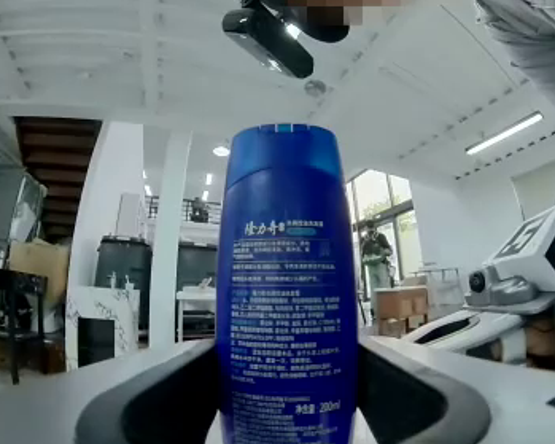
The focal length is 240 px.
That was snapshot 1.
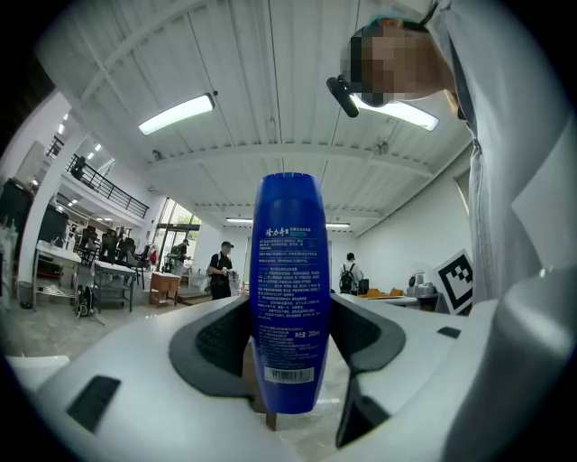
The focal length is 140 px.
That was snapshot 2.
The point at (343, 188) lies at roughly 264.6 centimeters from the camera.
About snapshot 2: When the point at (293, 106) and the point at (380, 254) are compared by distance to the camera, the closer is the point at (293, 106).
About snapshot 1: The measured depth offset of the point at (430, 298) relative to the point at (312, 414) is 447.4 centimeters.
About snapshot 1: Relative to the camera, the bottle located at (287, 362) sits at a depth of 8.8 centimeters.
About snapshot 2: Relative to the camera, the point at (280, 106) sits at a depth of 122.1 centimeters.
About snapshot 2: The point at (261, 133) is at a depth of 159.5 centimeters.
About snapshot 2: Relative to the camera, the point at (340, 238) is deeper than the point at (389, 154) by 350.6 centimeters.
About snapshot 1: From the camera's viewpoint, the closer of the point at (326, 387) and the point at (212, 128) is the point at (326, 387).
